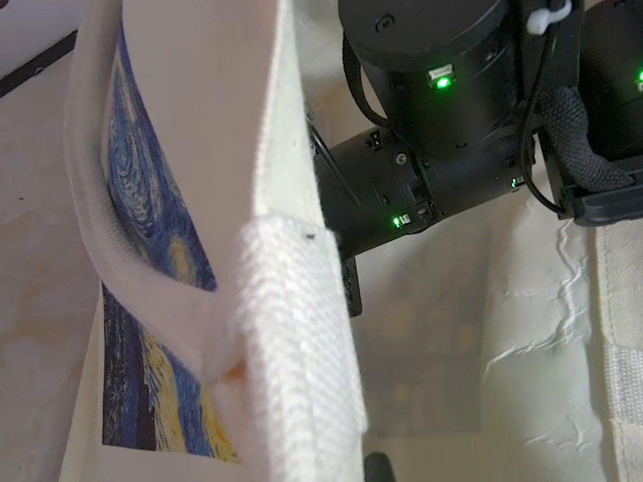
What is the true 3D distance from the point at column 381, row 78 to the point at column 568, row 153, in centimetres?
8.7 cm
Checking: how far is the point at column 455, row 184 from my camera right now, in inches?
7.5 in
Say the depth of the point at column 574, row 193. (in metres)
0.174 m
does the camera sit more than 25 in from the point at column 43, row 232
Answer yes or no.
no
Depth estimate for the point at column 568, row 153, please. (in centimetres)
16.4 cm
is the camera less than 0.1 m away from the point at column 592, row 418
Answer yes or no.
no
